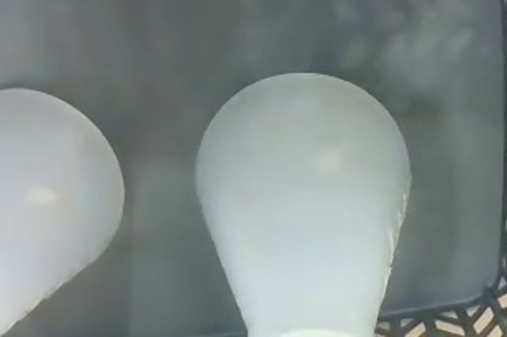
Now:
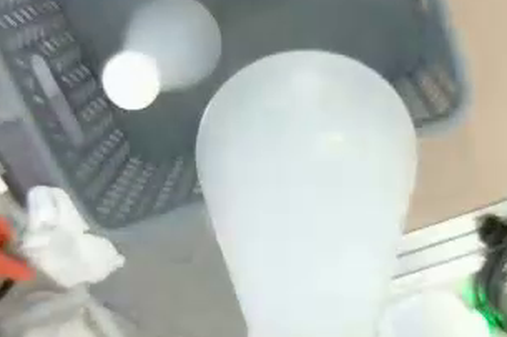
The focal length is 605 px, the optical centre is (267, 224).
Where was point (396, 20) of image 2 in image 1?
[471, 221]
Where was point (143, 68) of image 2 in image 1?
out of view
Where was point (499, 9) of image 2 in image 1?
out of view
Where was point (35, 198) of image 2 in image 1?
out of view
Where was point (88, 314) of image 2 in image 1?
out of view
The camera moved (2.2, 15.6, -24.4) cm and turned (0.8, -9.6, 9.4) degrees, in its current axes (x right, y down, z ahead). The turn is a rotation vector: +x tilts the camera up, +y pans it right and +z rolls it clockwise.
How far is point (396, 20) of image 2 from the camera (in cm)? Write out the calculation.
In image 1: (471, 221)
Lens distortion: too large to triangulate
Depth: about 48.2 cm
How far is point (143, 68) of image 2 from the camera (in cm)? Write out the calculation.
In image 1: out of view, so can't triangulate
Depth: about 38.7 cm
